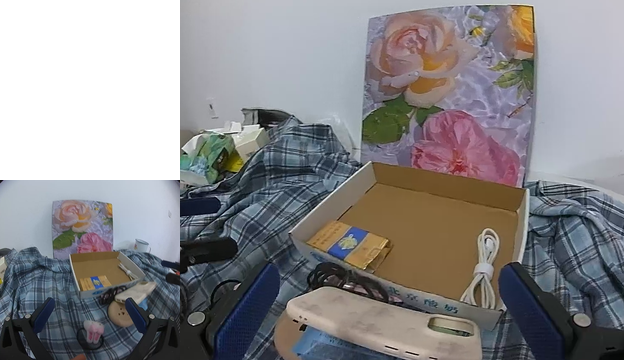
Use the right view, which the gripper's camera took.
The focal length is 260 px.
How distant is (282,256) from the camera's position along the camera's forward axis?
11.29 inches

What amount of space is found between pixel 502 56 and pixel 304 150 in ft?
1.318

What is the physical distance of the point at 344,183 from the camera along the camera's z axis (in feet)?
1.180

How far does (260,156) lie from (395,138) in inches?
10.13

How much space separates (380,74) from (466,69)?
159mm

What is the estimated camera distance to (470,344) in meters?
0.149

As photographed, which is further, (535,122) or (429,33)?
(535,122)

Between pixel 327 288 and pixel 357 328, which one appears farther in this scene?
pixel 327 288

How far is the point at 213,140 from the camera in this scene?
1.541 feet

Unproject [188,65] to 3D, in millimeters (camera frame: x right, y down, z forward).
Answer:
(-1021, -574, 853)

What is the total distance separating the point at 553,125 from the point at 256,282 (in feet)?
1.573

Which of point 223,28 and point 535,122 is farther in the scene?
point 223,28

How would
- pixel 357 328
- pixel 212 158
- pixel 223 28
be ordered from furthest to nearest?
pixel 223 28 → pixel 212 158 → pixel 357 328

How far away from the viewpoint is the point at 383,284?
0.731ft

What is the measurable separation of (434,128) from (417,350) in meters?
0.336

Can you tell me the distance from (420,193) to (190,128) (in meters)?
1.421

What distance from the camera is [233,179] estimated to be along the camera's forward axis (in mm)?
448

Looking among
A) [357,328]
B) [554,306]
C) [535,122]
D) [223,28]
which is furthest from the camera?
[223,28]

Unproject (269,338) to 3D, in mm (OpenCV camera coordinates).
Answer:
(-127, 155, 196)

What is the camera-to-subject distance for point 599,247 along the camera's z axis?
0.712 ft

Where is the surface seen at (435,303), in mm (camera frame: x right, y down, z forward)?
(30, 106, 206)

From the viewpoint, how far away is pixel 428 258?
0.282 meters

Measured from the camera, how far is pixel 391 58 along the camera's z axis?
428 mm
